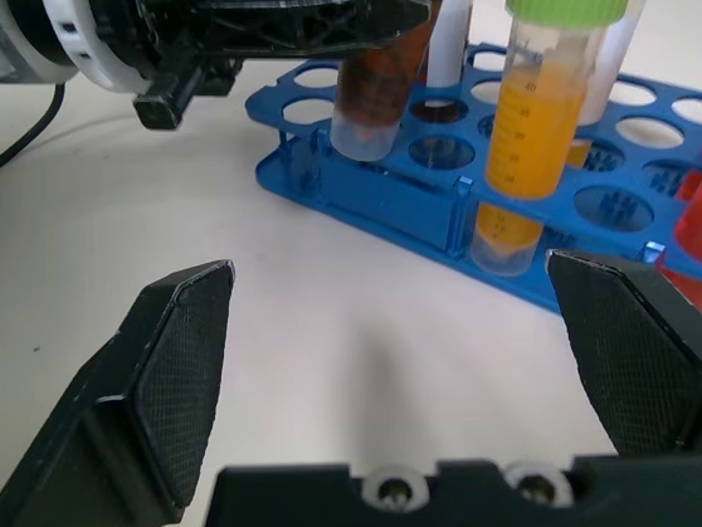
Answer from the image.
Measured from the camera, the spot at pixel column 1, row 6 is 0.162 m away.
Between the spot at pixel column 1, row 6 and the spot at pixel column 79, row 400, the distance is 0.166 m.
Measured from the camera, the spot at pixel column 508, row 395 is 0.179 m away.
By my estimate, the spot at pixel column 113, row 253 is 0.233 m from the camera.
